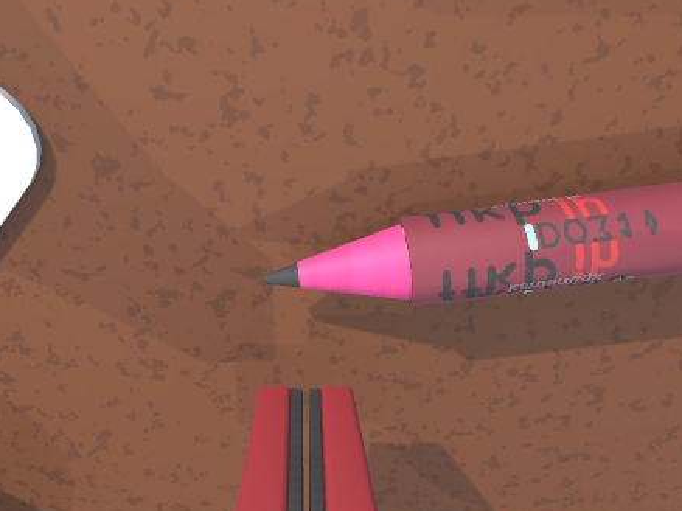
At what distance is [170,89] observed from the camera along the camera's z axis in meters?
0.081

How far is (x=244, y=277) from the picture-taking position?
0.101 meters

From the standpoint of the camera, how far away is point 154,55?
0.078m

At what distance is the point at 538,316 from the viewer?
111 millimetres

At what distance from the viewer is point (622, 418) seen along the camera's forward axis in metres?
0.128

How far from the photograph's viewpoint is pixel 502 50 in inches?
3.28

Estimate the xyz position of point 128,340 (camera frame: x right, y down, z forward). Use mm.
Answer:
(-42, 17, 106)

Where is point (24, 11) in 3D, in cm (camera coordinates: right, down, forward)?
(-4.6, -3.5, 7.3)

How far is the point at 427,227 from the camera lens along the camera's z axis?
0.289ft

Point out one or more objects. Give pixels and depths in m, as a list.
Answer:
- marker (561,243): 0.086 m

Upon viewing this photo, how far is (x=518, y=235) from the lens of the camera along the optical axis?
8.7cm
